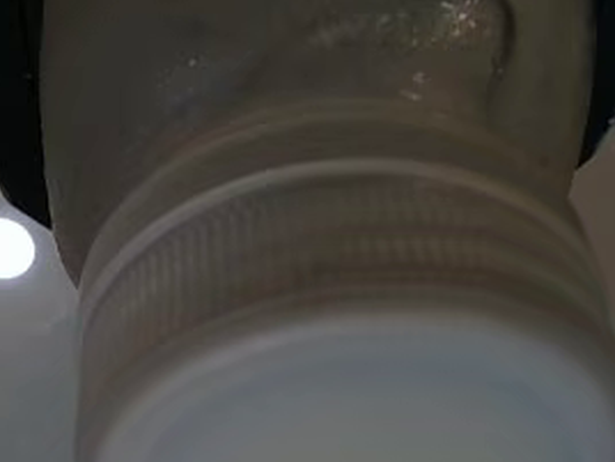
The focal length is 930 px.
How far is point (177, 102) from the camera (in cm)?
6.1
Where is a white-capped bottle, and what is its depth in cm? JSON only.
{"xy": [320, 194], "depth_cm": 5.6}
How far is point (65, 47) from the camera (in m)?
0.068
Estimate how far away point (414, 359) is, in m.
0.056
